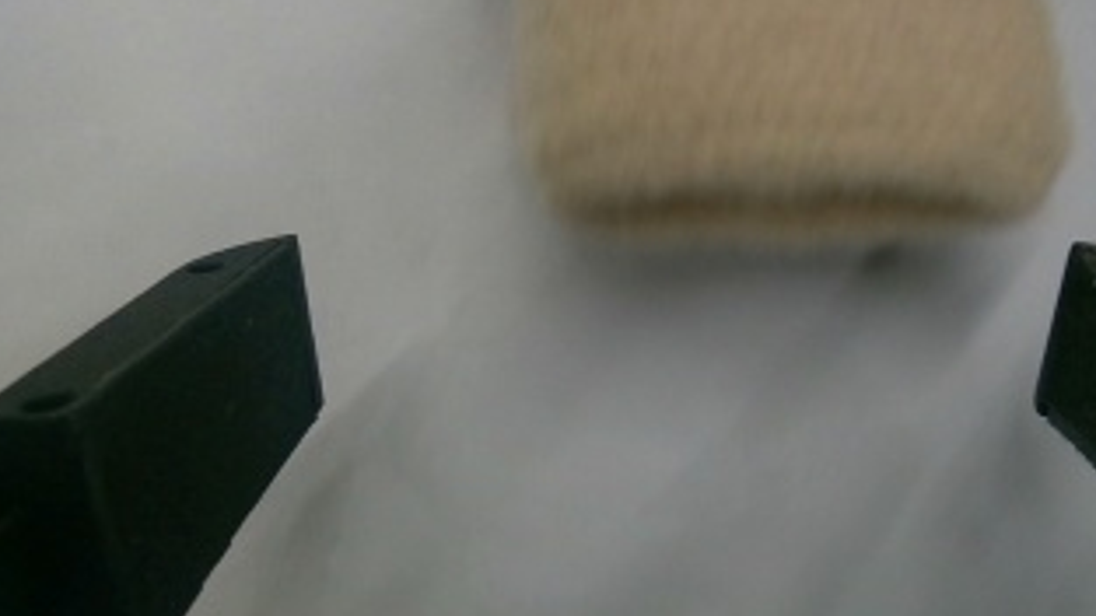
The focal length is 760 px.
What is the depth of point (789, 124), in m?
0.091
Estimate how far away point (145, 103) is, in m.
0.132
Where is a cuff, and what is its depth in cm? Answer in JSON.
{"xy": [789, 50], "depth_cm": 9.2}
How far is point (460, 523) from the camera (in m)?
0.107
